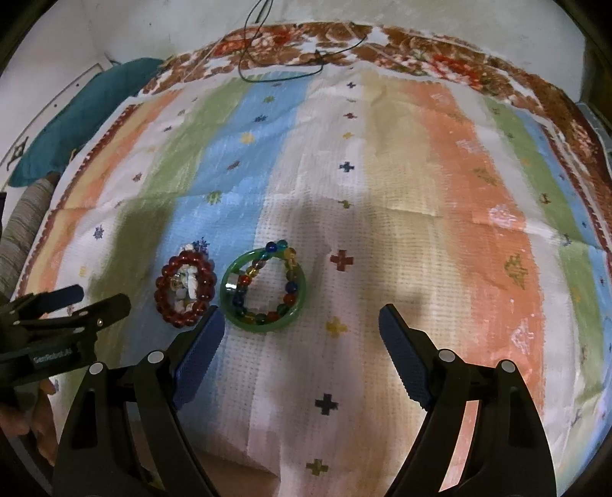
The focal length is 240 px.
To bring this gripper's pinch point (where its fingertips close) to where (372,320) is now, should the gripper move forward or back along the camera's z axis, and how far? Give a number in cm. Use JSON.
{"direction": "forward", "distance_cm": 3.7}

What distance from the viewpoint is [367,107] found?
310mm

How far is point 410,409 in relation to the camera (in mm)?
130

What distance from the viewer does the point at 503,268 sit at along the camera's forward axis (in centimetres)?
17.2

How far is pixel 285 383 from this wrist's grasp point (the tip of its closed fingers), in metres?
0.066

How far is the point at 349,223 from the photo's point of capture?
210 millimetres

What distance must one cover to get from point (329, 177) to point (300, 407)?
0.216 m

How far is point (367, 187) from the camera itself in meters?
0.230

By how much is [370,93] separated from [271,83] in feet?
0.654

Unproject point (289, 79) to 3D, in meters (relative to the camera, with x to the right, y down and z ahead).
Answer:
(-0.032, -0.347, 0.387)

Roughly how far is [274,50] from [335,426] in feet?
2.599

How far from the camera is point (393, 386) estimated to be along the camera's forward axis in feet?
0.462

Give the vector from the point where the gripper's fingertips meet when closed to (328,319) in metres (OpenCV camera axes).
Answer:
(0.016, 0.015, 0.041)

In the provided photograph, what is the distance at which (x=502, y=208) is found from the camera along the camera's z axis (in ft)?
0.675

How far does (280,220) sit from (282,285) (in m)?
0.064

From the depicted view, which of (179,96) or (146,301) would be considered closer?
(146,301)

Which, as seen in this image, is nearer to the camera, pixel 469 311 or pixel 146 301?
pixel 469 311

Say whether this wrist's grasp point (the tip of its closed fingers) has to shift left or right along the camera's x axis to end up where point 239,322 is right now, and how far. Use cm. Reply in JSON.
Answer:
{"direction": "left", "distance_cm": 5.4}

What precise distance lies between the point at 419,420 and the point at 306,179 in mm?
246

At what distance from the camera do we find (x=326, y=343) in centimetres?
16.2

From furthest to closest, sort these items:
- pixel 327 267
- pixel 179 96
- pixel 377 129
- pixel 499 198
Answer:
pixel 179 96 > pixel 377 129 > pixel 499 198 > pixel 327 267

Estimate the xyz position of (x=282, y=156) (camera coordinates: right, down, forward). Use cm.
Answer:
(-2.7, -11.1, 26.4)

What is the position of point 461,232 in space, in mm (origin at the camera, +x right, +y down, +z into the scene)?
(153, -17, 195)

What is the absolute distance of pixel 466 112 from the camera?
31.2 cm

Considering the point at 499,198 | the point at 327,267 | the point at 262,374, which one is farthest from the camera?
the point at 499,198

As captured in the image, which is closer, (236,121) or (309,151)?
(309,151)

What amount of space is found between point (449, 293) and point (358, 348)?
3.55 inches
